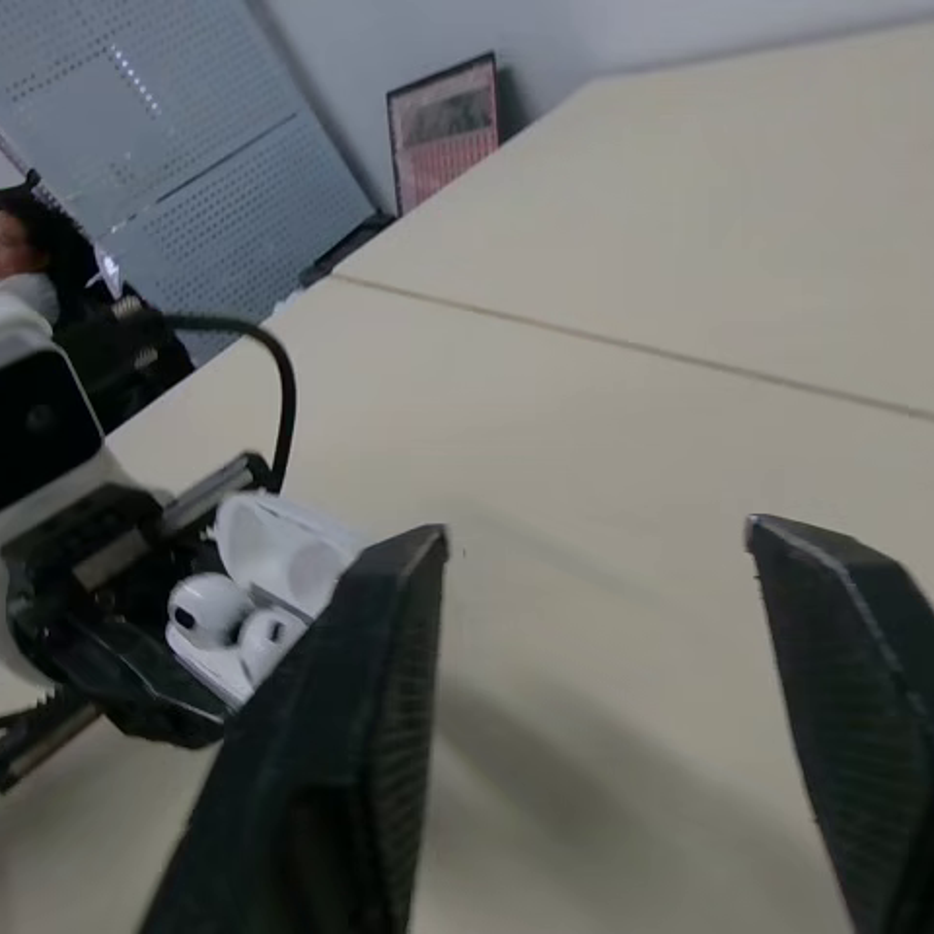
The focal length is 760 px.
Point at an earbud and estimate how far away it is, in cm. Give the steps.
Pixel: (209, 608)
Opposite edges: (184, 635), (235, 584)
Size in the image = √((235 − 184)² + (635 − 584)²) = 72 px
True size ≈ 1.5 cm
Depth = focal length × true size ÷ size in the image = 760 × 1.5 ÷ 72 = 15.8 cm
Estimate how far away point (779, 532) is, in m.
0.095
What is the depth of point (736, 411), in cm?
34.3
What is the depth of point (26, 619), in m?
0.195
